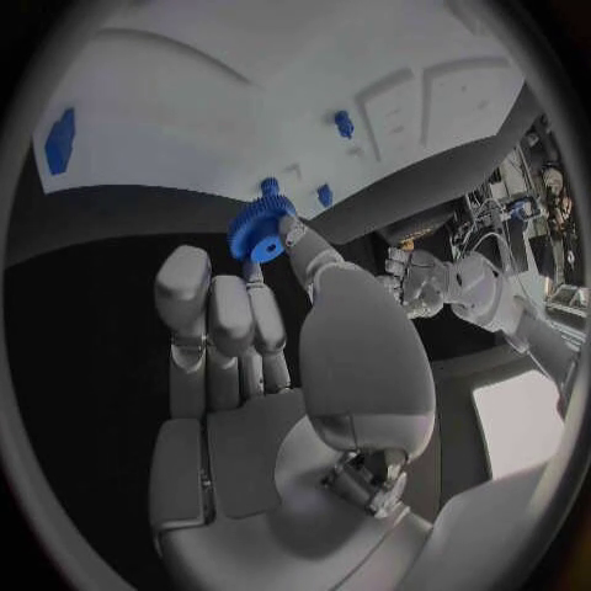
Q: What's the range from the camera to the surface at <371, 170>? Round it.
A: 0.20 m
Q: For this image, determine the depth of the surface at <361, 124>. Round it.
A: 0.12 m
Q: Less than 1.6 m from the camera: is that where the surface at <288, 301> is?
A: Yes
